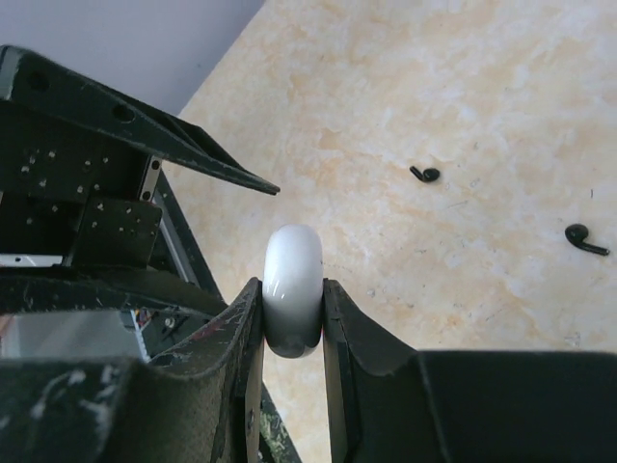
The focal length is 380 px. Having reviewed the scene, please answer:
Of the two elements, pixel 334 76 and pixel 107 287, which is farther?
pixel 334 76

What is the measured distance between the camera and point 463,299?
13.13 inches

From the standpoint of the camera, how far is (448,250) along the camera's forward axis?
352 mm

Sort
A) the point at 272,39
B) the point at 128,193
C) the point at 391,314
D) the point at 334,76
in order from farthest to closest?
the point at 272,39 → the point at 334,76 → the point at 391,314 → the point at 128,193

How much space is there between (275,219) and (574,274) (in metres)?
0.32

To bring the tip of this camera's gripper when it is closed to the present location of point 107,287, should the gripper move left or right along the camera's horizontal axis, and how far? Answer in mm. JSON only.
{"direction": "left", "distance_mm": 95}

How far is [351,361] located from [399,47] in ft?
1.51

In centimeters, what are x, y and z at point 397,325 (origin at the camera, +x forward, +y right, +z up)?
(36.0, 8.5, -8.7)

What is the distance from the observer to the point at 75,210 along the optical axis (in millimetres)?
197

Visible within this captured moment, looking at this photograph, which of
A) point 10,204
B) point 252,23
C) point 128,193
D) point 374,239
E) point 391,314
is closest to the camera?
point 10,204

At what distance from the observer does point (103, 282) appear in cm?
18.6

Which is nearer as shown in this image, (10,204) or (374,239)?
(10,204)

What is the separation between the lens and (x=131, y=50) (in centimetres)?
64.0

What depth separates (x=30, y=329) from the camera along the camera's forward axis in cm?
78.1

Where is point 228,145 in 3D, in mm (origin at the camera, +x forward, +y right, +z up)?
(586, -125, 139)

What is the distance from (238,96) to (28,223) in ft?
1.55

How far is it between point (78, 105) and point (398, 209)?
0.30 m

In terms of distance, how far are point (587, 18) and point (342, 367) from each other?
0.42 metres

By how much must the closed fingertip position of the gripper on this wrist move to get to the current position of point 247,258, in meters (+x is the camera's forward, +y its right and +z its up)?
(0.347, -0.076, -0.010)

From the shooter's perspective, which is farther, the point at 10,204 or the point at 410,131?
the point at 410,131

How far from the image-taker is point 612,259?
11.09 inches

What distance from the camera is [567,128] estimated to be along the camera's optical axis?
1.061 ft

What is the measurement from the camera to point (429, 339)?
0.34 meters

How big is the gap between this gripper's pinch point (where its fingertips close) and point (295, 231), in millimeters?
27

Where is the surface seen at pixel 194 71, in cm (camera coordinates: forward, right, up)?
(71.5, -21.7, 31.0)

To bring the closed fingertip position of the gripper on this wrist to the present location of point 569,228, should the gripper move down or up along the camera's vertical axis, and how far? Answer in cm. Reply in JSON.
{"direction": "up", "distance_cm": 2.5}

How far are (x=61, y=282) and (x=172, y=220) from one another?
0.46 m
